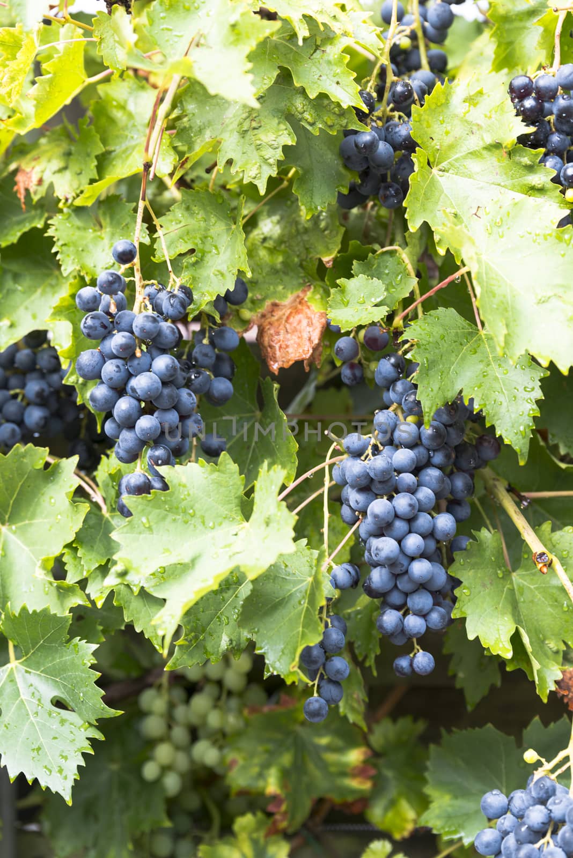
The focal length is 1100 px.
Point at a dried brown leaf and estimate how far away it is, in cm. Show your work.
Location: (290, 332)
Edges: (274, 372), (308, 286)
Size in pixels = sqrt((308 - 274)^2 + (372 - 286)^2) = 92 px
Physical size: about 6.0 cm
Depth = focal length * physical size / size in pixels = 1100 * 6.0 / 92 = 71.7 cm
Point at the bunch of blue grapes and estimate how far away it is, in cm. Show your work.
Location: (409, 506)
Edges: (406, 673), (412, 364)
Size in pixels = sqrt((412 - 406)^2 + (673 - 364)^2) = 309 px
Physical size: about 17.8 cm
Depth = focal length * physical size / size in pixels = 1100 * 17.8 / 309 = 63.4 cm
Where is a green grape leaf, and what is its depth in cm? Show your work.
Location: (200, 534)
Edges: (120, 580), (283, 477)
Size in pixels = sqrt((283 - 120)^2 + (580 - 477)^2) = 193 px
Physical size: about 10.5 cm
Depth = focal length * physical size / size in pixels = 1100 * 10.5 / 193 = 59.8 cm
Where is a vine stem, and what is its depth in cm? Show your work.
Location: (429, 294)
Edges: (392, 325), (465, 266)
Size in pixels = sqrt((465 - 392)^2 + (325 - 266)^2) = 94 px
Physical size: about 5.5 cm
Depth = focal length * physical size / size in pixels = 1100 * 5.5 / 94 = 64.4 cm
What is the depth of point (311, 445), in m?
0.788
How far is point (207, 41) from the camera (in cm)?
58.2
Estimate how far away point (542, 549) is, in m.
0.651
